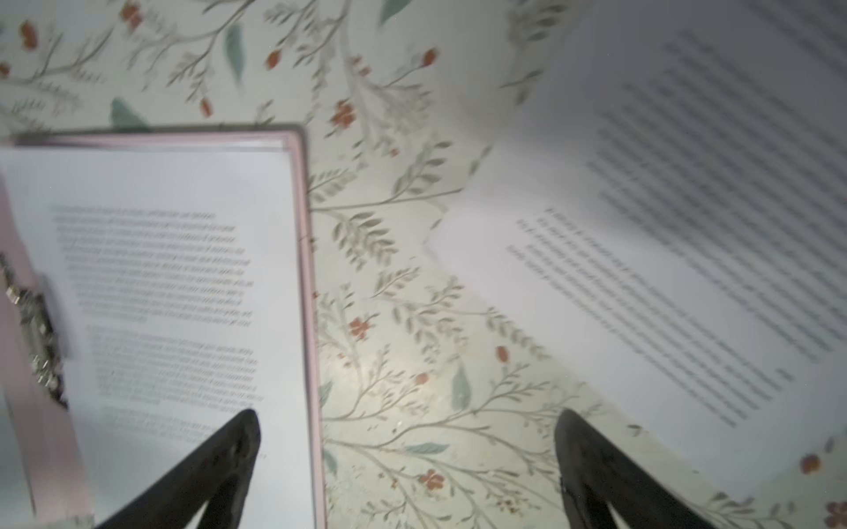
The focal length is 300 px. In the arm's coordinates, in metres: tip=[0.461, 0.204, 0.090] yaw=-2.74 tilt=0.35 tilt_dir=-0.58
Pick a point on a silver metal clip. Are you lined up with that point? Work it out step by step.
Silver metal clip: pixel (54, 386)
Going straight down, the gripper lands at: (433, 325)
Error right in the picture ≈ -0.307 m
Error up in the picture ≈ -0.073 m
Picture right, in the arm's axes = (cos(yaw), sin(yaw)) = (cos(-2.74), sin(-2.74)) = (-0.920, -0.391)
Picture up, in the arm's axes = (-sin(yaw), cos(yaw)) = (0.391, -0.920)
Move = error right × picture right + error up × picture up = -0.307 × (-0.920, -0.391) + (-0.073) × (0.391, -0.920) = (0.254, 0.187) m
Goal = tip + move = (0.461, 0.204) + (0.254, 0.187) = (0.715, 0.391) m
Length of the move = √(0.254² + 0.187²) = 0.315 m
Lined up (within 0.02 m)? 0.315 ≥ 0.02, so no
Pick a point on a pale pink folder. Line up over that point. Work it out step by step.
Pale pink folder: pixel (60, 483)
Going straight down, the gripper lands at: (433, 325)
Error right in the picture ≈ -0.344 m
Error up in the picture ≈ -0.176 m
Picture right, in the arm's axes = (cos(yaw), sin(yaw)) = (cos(-2.74), sin(-2.74)) = (-0.920, -0.391)
Picture up, in the arm's axes = (-sin(yaw), cos(yaw)) = (0.391, -0.920)
Move = error right × picture right + error up × picture up = -0.344 × (-0.920, -0.391) + (-0.176) × (0.391, -0.920) = (0.248, 0.296) m
Goal = tip + move = (0.461, 0.204) + (0.248, 0.296) = (0.709, 0.500) m
Length of the move = √(0.248² + 0.296²) = 0.386 m
Lined up already (within 0.02 m)? 0.386 ≥ 0.02, so no
